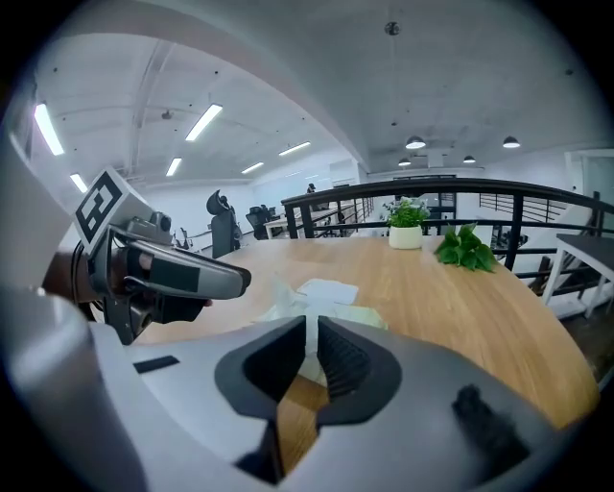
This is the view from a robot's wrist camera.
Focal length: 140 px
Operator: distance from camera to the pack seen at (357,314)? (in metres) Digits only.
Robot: 0.17
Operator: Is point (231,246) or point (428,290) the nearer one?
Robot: point (428,290)
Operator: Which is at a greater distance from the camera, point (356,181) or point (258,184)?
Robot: point (258,184)
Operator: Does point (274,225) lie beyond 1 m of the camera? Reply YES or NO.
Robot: YES
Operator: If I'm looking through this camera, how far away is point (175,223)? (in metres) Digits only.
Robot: 4.18
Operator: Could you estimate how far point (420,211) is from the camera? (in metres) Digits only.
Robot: 0.44
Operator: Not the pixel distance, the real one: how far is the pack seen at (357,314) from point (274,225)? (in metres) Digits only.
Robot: 2.32
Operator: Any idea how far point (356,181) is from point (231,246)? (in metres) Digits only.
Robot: 4.96
